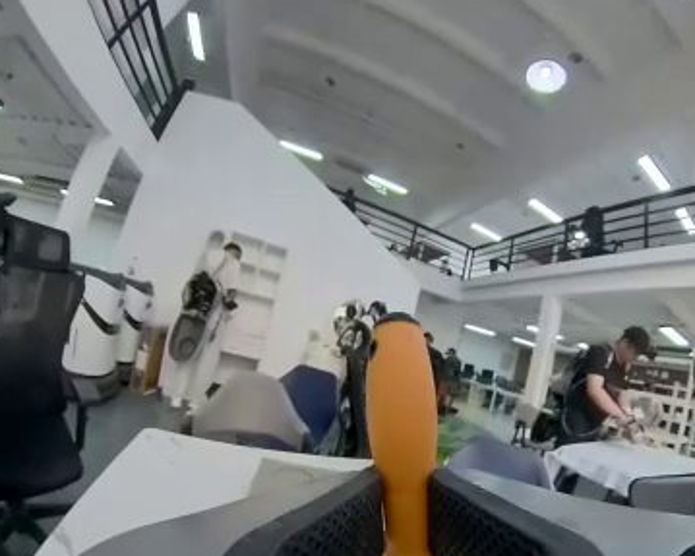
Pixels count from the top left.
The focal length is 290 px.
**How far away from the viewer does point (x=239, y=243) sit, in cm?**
approximately 338.9cm

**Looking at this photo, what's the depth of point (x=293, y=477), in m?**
approximately 0.436m

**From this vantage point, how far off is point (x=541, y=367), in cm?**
approximately 329.8cm

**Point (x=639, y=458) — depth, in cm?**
approximately 93.6cm

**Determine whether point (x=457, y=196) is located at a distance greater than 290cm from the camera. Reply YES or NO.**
YES

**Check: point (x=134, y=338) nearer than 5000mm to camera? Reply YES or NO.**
YES

